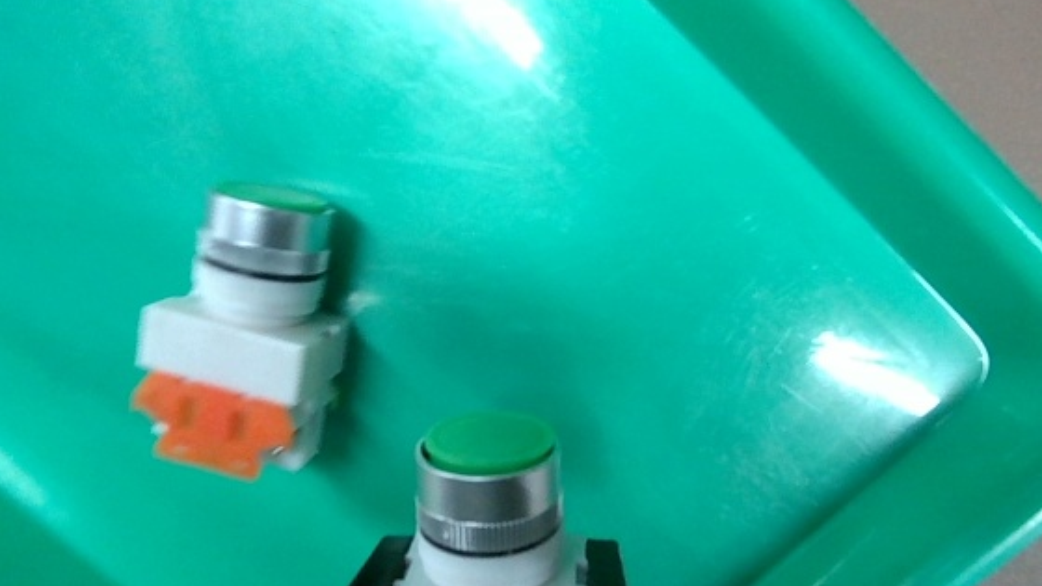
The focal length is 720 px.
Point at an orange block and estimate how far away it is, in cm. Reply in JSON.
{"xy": [224, 430], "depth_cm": 15.9}
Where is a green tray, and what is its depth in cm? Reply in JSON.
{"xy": [661, 214], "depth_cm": 17.0}
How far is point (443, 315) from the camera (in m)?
0.180
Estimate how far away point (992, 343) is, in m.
0.167
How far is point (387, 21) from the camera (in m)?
0.164
